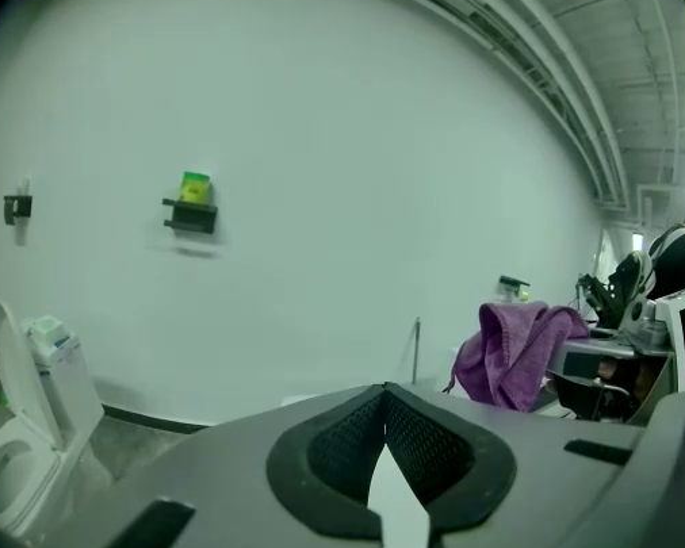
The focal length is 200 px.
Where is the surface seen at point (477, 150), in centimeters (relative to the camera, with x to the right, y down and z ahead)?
(80.6, -79.2, 100.5)

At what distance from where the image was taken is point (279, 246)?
0.839 metres

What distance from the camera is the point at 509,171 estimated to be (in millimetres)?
1108

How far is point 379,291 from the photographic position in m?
1.000

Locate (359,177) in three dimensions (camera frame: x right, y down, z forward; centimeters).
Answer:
(6.6, -42.9, 87.0)

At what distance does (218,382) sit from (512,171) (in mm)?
2254

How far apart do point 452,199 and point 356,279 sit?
71.2 cm

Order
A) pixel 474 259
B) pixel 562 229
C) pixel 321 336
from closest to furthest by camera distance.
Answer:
pixel 321 336, pixel 474 259, pixel 562 229

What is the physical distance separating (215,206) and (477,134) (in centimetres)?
147.4

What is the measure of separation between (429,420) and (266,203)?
0.874 m

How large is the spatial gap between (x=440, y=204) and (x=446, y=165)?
0.231 meters

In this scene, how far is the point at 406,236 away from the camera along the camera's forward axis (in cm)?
98.3

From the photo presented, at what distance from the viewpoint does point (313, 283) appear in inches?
35.59

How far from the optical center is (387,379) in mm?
1123

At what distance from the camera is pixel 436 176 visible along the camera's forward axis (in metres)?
0.966

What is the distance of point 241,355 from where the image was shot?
0.872m

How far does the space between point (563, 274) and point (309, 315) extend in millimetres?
2908

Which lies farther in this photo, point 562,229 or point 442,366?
point 562,229

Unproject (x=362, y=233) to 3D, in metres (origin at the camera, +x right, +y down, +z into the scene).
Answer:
(0.087, -0.185, 0.921)

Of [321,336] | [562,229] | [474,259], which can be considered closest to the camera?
[321,336]

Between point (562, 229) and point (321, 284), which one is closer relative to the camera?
point (321, 284)

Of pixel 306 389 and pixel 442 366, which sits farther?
pixel 442 366

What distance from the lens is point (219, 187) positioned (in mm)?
738
